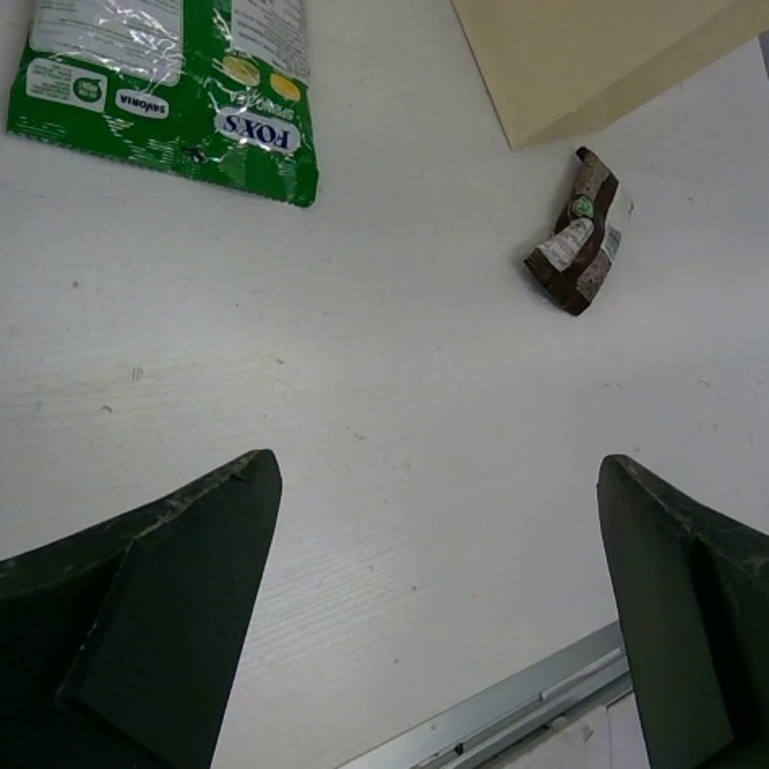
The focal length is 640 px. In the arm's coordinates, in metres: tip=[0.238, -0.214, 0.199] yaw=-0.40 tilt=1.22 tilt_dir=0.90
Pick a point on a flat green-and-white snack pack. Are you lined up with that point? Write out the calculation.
Flat green-and-white snack pack: at (164, 73)
Where the gripper would land if lowered straight down: (212, 506)
Error right in the picture ≈ -0.049 m
Error up in the picture ≈ 0.189 m
Picture right, in the arm's axes = (cos(yaw), sin(yaw)) = (cos(-0.40), sin(-0.40)) = (0.921, -0.389)
Picture up, in the arm's axes = (-sin(yaw), cos(yaw)) = (0.389, 0.921)
Move = error right × picture right + error up × picture up = -0.049 × (0.921, -0.389) + 0.189 × (0.389, 0.921) = (0.028, 0.193) m
New position = tip + move = (0.238, -0.214) + (0.028, 0.193) = (0.266, -0.021) m
Length of the move = √(0.028² + 0.193²) = 0.195 m
Lined up (within 0.02 m)? 0.195 ≥ 0.02, so no
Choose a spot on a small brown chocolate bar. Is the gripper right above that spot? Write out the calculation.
Small brown chocolate bar: at (583, 250)
Where the gripper would land if lowered straight down: (212, 506)
Error right in the picture ≈ 0.207 m
Error up in the picture ≈ 0.173 m
Picture right, in the arm's axes = (cos(yaw), sin(yaw)) = (cos(-0.40), sin(-0.40)) = (0.921, -0.389)
Picture up, in the arm's axes = (-sin(yaw), cos(yaw)) = (0.389, 0.921)
Move = error right × picture right + error up × picture up = 0.207 × (0.921, -0.389) + 0.173 × (0.389, 0.921) = (0.258, 0.079) m
New position = tip + move = (0.238, -0.214) + (0.258, 0.079) = (0.496, -0.135) m
Length of the move = √(0.258² + 0.079²) = 0.270 m
Lined up (within 0.02 m)? 0.270 ≥ 0.02, so no
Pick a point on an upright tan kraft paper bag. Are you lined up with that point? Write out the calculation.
Upright tan kraft paper bag: at (601, 55)
Where the gripper would land if lowered straight down: (212, 506)
Error right in the picture ≈ 0.153 m
Error up in the picture ≈ 0.248 m
Picture right, in the arm's axes = (cos(yaw), sin(yaw)) = (cos(-0.40), sin(-0.40)) = (0.921, -0.389)
Picture up, in the arm's axes = (-sin(yaw), cos(yaw)) = (0.389, 0.921)
Move = error right × picture right + error up × picture up = 0.153 × (0.921, -0.389) + 0.248 × (0.389, 0.921) = (0.237, 0.169) m
New position = tip + move = (0.238, -0.214) + (0.237, 0.169) = (0.475, -0.045) m
Length of the move = √(0.237² + 0.169²) = 0.291 m
Lined up (within 0.02 m)? 0.291 ≥ 0.02, so no
